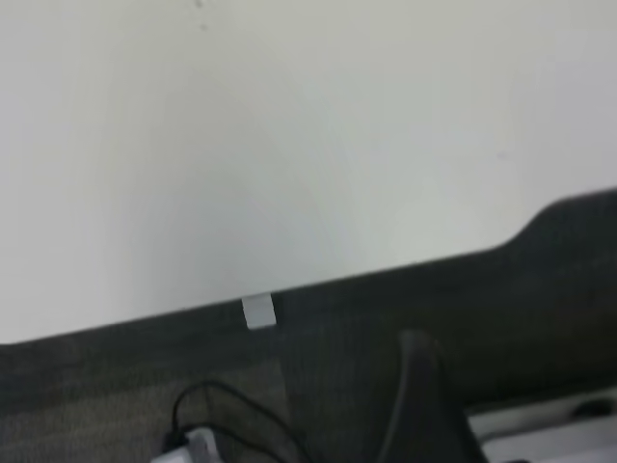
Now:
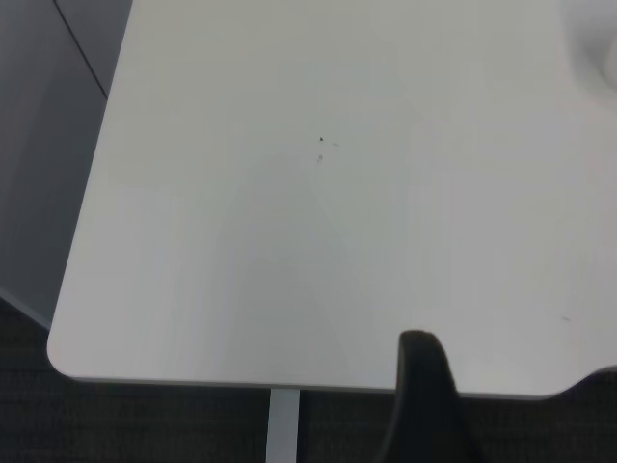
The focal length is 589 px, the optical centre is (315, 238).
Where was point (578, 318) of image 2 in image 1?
[518, 156]
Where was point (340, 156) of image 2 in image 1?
[229, 22]
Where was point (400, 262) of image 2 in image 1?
[324, 138]
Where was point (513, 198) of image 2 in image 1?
[432, 31]
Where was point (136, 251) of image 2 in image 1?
[27, 192]
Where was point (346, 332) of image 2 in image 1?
[282, 229]
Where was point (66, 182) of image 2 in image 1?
out of view
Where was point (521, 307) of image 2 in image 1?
[458, 158]
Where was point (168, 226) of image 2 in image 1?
[53, 154]
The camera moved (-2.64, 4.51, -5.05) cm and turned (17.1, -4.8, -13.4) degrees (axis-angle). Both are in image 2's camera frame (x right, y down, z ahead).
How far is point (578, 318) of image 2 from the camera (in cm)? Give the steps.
In image 1: (518, 156)
Lens distortion: small
Without the rotation = (518, 156) rotated by (-17.1, 4.8, 13.4) degrees = (572, 390)
Disparity in y = 390 - 318 = 72 px
Pixels from centre = 390 - 238 = 152 px
Depth = (focal length · move down - pixels from centre · move ahead) / disparity = (589 · 4.51 - 152 · (-5.05)) / 72 = (2656.39 - (-767.6)) / 72 = 3423.99 / 72 = 47.6 cm
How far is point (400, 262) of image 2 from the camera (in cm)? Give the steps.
In image 1: (324, 138)
Lens distortion: small
Without the rotation = (324, 138) rotated by (-17.1, 4.8, 13.4) degrees = (376, 324)
Disparity in y = 324 - 262 = 62 px
Pixels from centre = 324 - 238 = 86 px
Depth = (focal length · move down - pixels from centre · move ahead) / disparity = (589 · 4.51 - 86 · (-5.05)) / 62 = (2656.39 - (-434.3)) / 62 = 3090.69 / 62 = 49.8 cm
